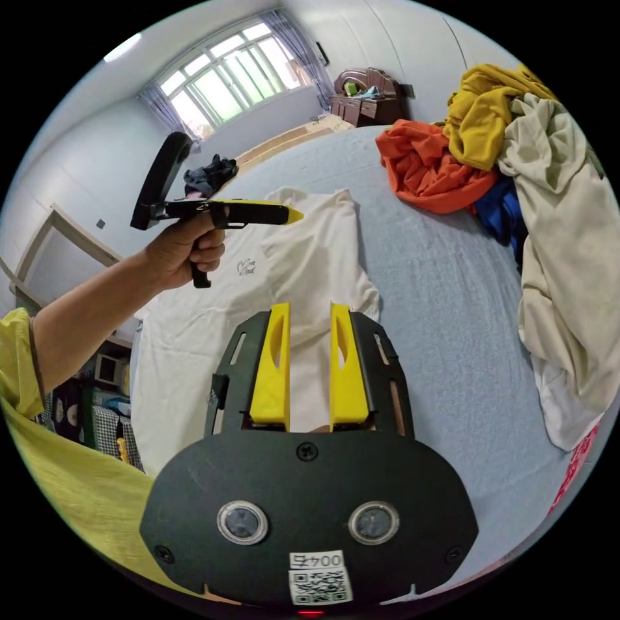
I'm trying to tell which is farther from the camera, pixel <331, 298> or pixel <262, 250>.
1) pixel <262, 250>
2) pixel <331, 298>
1) pixel <262, 250>

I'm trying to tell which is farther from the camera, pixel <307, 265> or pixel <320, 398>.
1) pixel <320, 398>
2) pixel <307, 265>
2) pixel <307, 265>

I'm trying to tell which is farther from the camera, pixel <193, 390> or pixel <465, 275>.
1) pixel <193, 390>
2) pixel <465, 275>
1) pixel <193, 390>

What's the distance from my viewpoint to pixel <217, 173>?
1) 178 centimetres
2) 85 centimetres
1) 178 centimetres

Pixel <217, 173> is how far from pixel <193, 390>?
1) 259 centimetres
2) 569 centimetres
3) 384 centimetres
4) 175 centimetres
1) 259 centimetres

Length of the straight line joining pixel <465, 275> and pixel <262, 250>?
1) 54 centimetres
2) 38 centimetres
2) 38 centimetres

